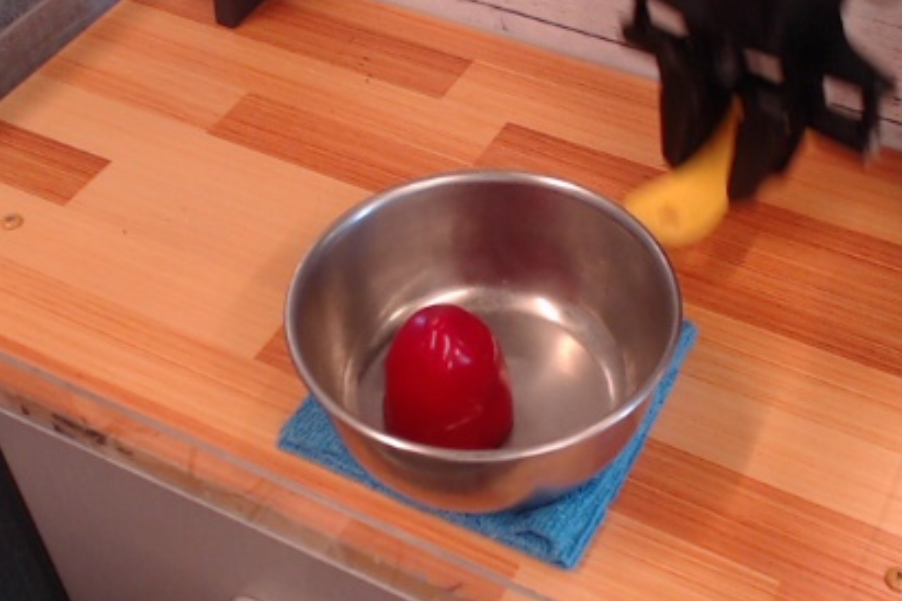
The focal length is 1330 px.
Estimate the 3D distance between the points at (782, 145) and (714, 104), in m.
0.043
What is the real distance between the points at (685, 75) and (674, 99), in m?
0.012
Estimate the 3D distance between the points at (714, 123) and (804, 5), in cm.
7.1
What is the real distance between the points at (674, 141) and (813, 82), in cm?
6.0
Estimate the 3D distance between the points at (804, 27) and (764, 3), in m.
0.025
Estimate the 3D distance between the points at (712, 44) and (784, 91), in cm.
3.7
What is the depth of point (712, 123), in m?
0.494
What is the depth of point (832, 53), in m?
0.437
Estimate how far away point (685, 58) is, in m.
0.460
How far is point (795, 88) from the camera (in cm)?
44.3
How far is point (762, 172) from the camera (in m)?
0.462
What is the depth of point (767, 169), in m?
0.461
